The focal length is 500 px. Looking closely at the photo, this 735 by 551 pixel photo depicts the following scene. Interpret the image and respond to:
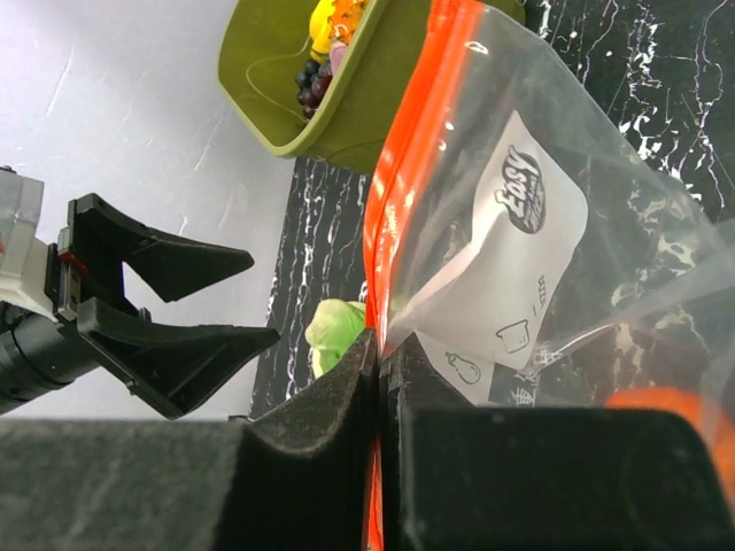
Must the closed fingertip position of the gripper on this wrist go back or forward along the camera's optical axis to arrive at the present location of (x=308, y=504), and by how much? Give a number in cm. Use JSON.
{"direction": "back", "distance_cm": 9.6}

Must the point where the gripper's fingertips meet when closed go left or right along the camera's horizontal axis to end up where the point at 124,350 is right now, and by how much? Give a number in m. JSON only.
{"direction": "left", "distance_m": 0.141}

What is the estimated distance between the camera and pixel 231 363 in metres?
0.34

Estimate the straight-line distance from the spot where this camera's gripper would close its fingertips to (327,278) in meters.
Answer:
0.53

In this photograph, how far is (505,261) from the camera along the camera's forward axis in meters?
0.15

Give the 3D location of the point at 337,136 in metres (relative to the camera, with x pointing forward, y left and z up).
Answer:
(0.445, 0.026, 0.123)

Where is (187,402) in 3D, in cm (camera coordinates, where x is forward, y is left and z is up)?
(33.1, 11.5, -8.2)

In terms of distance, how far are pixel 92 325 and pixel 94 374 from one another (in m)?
0.50

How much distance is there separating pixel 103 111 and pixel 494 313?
2.339 feet

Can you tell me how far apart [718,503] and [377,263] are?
10.7 centimetres

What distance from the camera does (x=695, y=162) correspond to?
327mm

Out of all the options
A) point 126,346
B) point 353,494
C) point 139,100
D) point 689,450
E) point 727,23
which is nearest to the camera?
point 689,450

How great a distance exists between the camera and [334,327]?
494 millimetres

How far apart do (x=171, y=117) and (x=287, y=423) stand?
0.77 metres

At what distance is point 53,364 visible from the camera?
0.32 m

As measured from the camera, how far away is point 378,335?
0.436 feet

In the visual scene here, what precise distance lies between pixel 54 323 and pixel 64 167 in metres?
0.47

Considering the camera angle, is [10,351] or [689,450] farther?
[10,351]

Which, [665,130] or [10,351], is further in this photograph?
[665,130]

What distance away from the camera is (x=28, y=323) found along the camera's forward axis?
31.4 cm

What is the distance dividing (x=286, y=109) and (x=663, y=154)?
0.49m

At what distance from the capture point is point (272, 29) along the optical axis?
70.9 centimetres

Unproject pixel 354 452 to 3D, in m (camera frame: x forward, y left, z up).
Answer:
(0.089, 0.002, -0.032)

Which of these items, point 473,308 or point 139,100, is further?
point 139,100

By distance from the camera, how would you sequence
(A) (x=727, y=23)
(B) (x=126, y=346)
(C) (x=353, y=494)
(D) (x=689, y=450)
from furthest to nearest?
(A) (x=727, y=23), (B) (x=126, y=346), (C) (x=353, y=494), (D) (x=689, y=450)

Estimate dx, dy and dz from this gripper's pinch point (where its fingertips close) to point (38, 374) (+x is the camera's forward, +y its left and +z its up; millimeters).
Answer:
(169, 204, -42)

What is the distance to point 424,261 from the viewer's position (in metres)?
0.14
